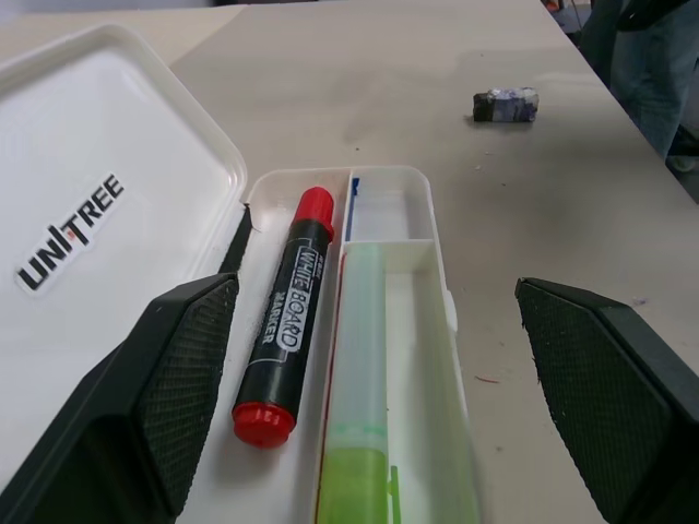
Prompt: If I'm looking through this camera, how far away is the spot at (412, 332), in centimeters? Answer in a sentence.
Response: The distance between the lens and the spot at (412, 332) is 15.2 cm.

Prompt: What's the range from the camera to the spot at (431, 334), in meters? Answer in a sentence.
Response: The distance between the lens and the spot at (431, 334) is 0.151 m.

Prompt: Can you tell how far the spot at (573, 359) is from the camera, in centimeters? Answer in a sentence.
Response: The camera sees the spot at (573, 359) at a depth of 7.9 cm.

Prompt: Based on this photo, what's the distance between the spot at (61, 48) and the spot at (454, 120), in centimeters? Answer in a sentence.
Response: Measured point to point, the spot at (61, 48) and the spot at (454, 120) are 21.4 cm apart.

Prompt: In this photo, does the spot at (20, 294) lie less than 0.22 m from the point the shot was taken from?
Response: Yes

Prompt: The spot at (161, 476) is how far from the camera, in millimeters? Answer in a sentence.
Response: The estimated depth of the spot at (161, 476) from the camera is 63 mm.

